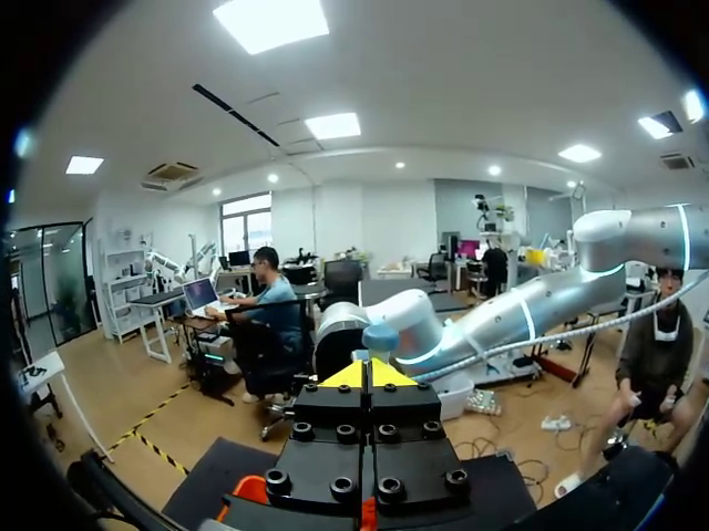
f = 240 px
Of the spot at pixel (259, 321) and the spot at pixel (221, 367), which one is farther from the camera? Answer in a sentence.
When the spot at pixel (221, 367) and the spot at pixel (259, 321) are compared by camera distance, the farther is the spot at pixel (221, 367).
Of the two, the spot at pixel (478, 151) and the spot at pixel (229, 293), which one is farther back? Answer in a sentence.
Between the spot at pixel (229, 293) and the spot at pixel (478, 151), the one that lies farther from the camera is the spot at pixel (478, 151).
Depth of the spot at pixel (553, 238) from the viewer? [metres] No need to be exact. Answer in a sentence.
The camera depth at the spot at pixel (553, 238) is 4.5 meters.
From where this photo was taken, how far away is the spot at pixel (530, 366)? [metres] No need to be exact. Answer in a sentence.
Seen from the camera, the spot at pixel (530, 366) lies at a depth of 1.6 meters.
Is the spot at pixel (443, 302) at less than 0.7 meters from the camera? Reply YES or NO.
NO
